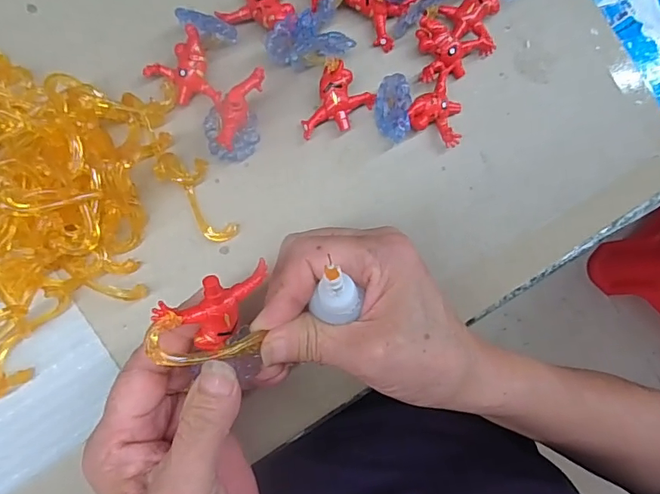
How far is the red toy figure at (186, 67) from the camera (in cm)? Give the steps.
Edge pixels: (174, 49), (220, 95)
Physical size ≈ 3.8 cm
Size in the image = sqrt((220 - 174)^2 + (95 - 49)^2) = 65 px
Focal length ≈ 480 px
Distance from the camera = focal length * physical size / size in the image = 480 * 3.8 / 65 = 28.1 cm
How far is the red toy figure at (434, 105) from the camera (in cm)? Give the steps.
Edge pixels: (445, 71), (446, 147)
Physical size ≈ 4.7 cm
Size in the image = sqrt((446 - 445)^2 + (147 - 71)^2) = 76 px
Distance from the camera = focal length * physical size / size in the image = 480 * 4.7 / 76 = 29.7 cm
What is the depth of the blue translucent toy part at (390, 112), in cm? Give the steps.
Edge pixels: (396, 73), (393, 143)
Physical size ≈ 4.2 cm
Size in the image = sqrt((396 - 393)^2 + (143 - 73)^2) = 70 px
Distance from the camera = focal length * physical size / size in the image = 480 * 4.2 / 70 = 28.8 cm
